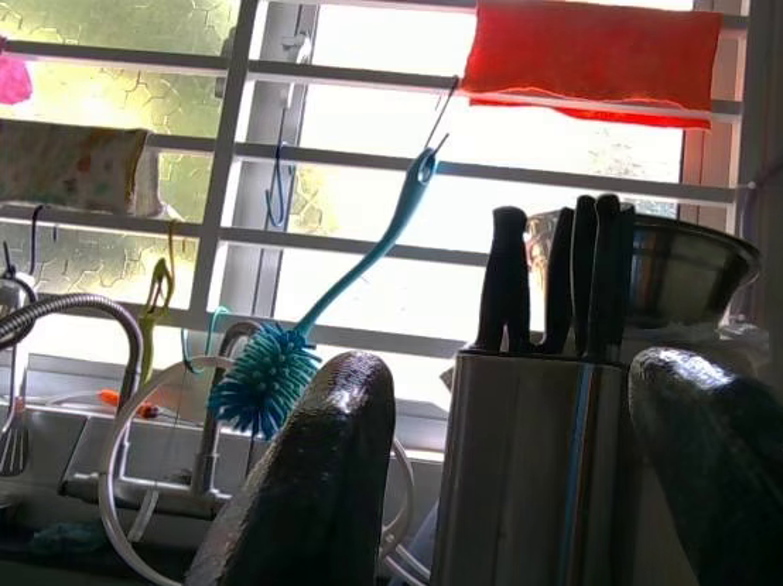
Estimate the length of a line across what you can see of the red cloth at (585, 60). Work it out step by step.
Actual size ≈ 28.8 cm
Edges: (471, 50), (713, 72)
Size in pixels = sqrt((713 - 471)^2 + (72 - 50)^2) = 243 px
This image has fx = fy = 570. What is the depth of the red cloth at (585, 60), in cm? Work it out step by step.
Depth = focal length * actual size / size in pixels = 570 * 28.8 / 243 = 67.6 cm
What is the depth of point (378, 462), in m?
0.083
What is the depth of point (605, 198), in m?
0.349
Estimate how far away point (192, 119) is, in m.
0.735
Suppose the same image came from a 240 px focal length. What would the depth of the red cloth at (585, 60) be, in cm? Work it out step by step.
Depth = focal length * actual size / size in pixels = 240 * 28.8 / 243 = 28.4 cm
